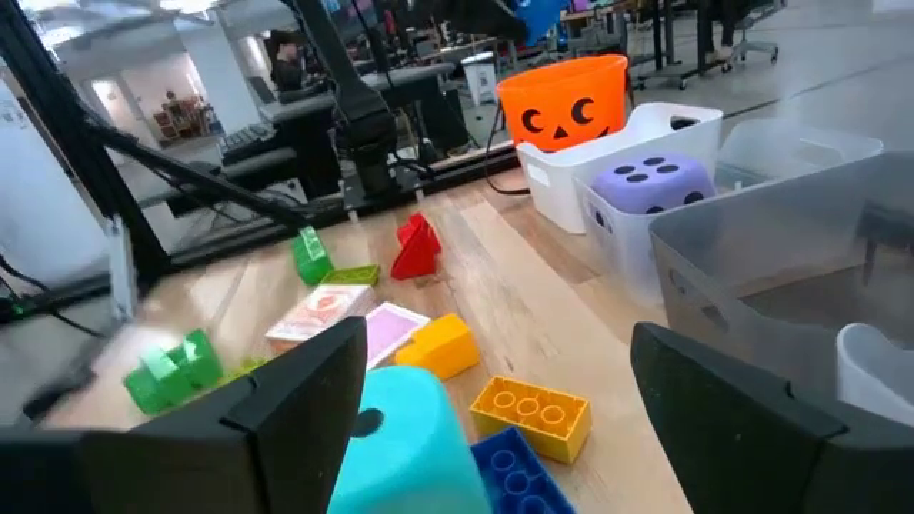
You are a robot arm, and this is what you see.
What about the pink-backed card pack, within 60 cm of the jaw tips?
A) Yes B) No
A
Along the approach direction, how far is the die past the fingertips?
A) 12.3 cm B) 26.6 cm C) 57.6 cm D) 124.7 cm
B
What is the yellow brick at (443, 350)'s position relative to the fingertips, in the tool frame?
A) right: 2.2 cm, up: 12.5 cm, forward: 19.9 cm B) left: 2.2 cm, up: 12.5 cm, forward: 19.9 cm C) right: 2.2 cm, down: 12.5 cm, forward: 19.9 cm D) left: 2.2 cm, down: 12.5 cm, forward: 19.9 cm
D
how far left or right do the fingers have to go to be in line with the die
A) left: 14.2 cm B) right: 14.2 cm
B
